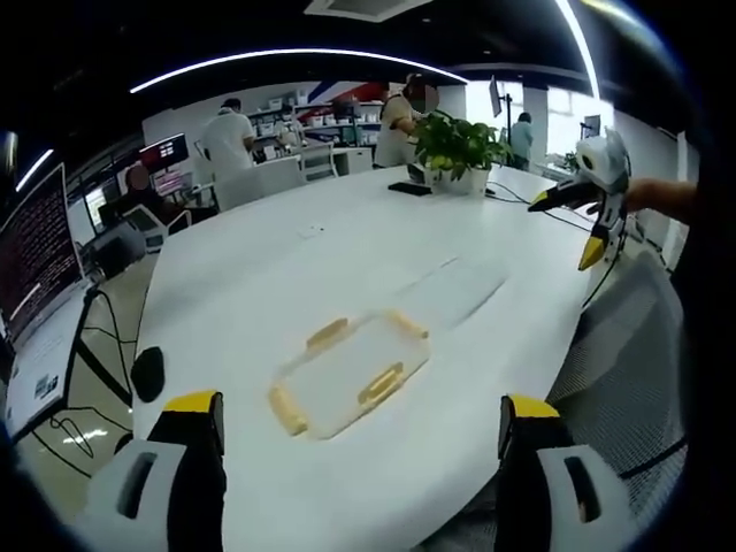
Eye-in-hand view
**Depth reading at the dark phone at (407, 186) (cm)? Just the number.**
88.1

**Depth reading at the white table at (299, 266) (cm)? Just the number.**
47.2

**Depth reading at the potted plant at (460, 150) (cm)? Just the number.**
71.7

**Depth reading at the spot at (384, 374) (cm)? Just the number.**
23.0

